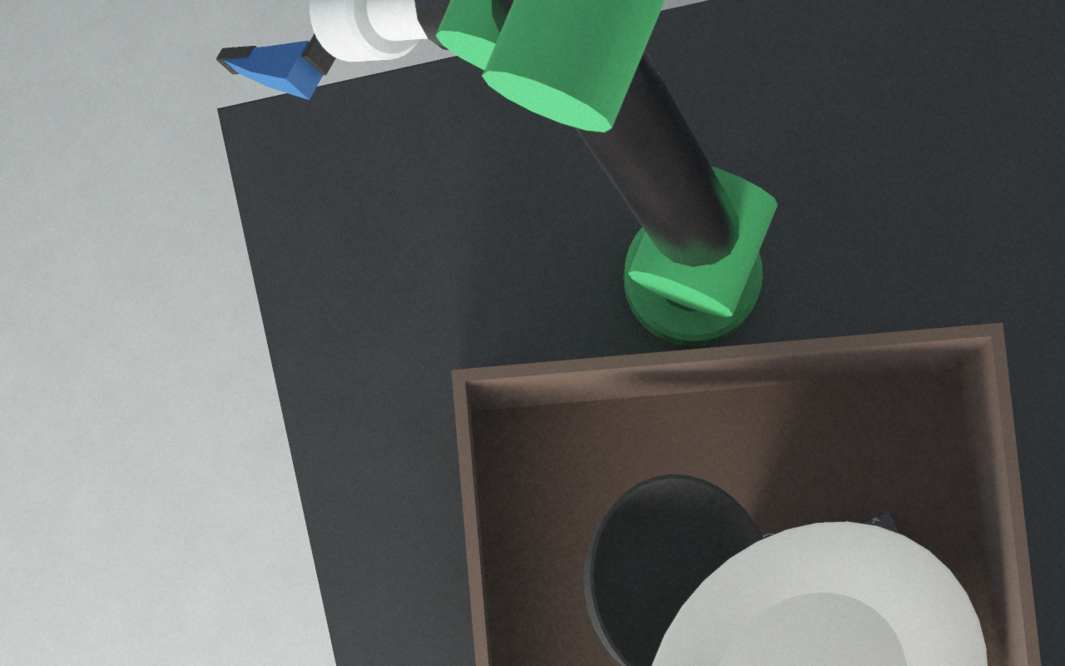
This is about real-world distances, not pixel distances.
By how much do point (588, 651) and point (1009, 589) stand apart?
0.331m

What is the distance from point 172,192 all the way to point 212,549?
0.384 metres

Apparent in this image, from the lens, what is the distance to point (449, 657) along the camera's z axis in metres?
2.289

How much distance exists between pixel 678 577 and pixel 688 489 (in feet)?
0.236

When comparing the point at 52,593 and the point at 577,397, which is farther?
the point at 52,593

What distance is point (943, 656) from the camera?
2166 millimetres

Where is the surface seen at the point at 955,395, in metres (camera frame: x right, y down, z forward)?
(0.329, 0.048, 2.316)

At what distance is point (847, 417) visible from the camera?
7.591ft

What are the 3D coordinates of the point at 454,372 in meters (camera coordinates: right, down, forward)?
(-0.056, 0.029, 2.152)

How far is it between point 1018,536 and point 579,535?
0.354 metres

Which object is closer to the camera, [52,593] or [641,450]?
[641,450]

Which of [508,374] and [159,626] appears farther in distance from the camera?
[159,626]

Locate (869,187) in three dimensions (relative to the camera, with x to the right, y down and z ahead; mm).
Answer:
(265, -114, 2345)

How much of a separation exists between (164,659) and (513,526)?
2.969ft

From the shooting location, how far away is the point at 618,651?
2.102 m

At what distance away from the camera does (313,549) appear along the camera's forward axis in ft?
7.556

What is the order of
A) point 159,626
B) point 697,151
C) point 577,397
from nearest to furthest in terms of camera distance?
point 697,151 < point 577,397 < point 159,626

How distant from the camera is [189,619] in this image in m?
3.112

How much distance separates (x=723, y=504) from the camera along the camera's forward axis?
2.183m

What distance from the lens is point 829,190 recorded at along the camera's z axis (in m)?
2.345

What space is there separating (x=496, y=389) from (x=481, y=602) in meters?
0.170

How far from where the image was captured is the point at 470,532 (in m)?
2.134

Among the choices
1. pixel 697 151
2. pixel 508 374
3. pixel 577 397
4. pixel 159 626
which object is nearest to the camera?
pixel 697 151
